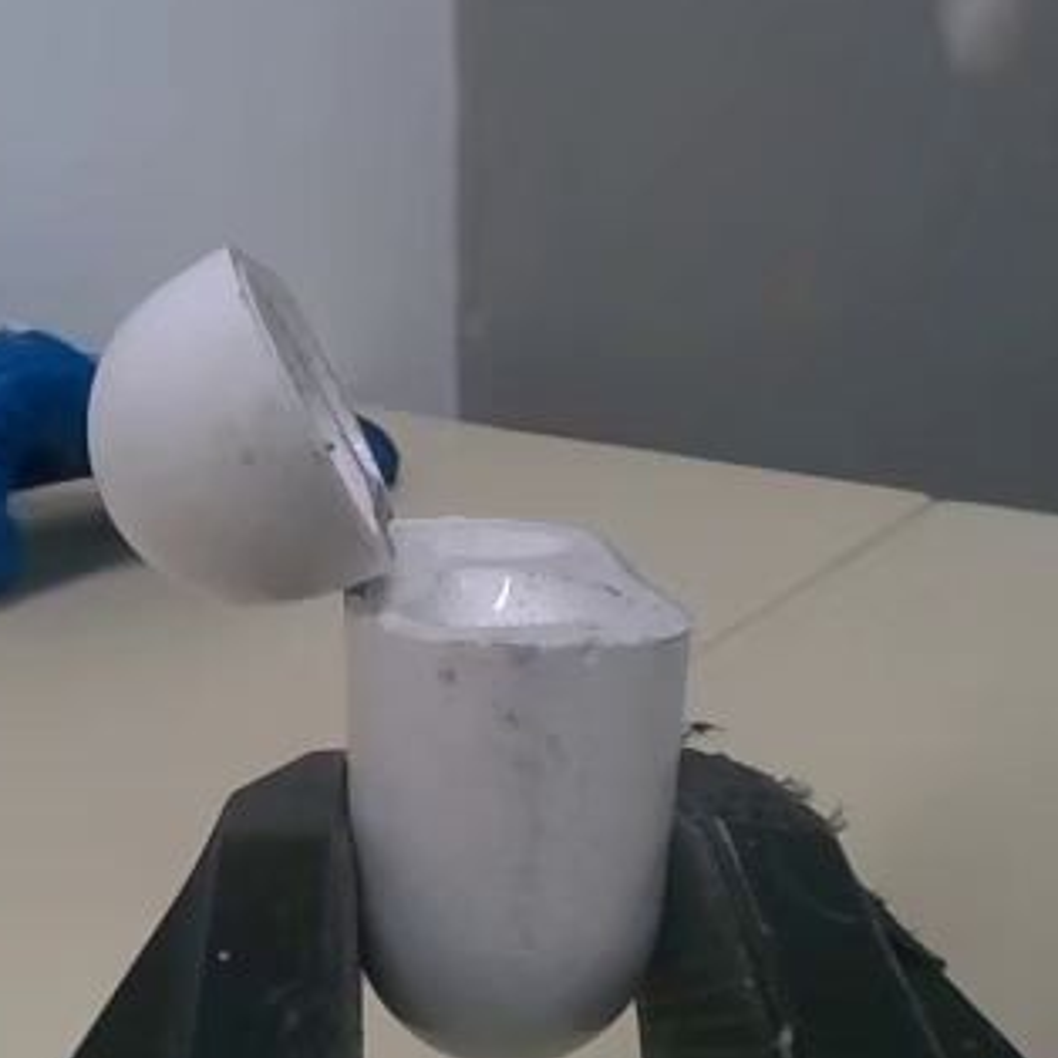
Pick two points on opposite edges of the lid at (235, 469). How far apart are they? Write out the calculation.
Real size ≈ 2.0 cm
Endpoints: (149, 297), (300, 599)
Size in pixels = √((300 - 149)² + (599 - 297)²) = 338 px
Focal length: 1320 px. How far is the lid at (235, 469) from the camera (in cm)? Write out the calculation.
Distance = focal length × real size / size in pixels = 1320 × 2.0 / 338 = 7.8 cm
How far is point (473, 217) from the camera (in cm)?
88.9
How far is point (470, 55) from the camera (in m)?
0.85
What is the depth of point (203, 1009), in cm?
6.6
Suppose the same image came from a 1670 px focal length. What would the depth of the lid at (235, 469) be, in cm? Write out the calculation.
Distance = focal length × real size / size in pixels = 1670 × 2.0 / 338 = 9.9 cm
